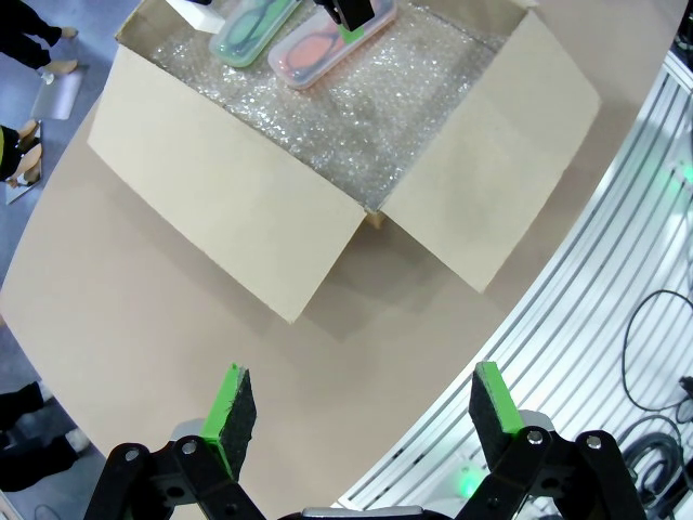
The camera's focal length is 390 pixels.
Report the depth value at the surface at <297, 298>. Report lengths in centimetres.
34.5cm
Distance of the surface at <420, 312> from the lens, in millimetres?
399mm
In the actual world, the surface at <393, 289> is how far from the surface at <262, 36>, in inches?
12.6in
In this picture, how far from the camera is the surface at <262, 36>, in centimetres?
38.6cm
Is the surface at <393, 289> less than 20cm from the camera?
nope
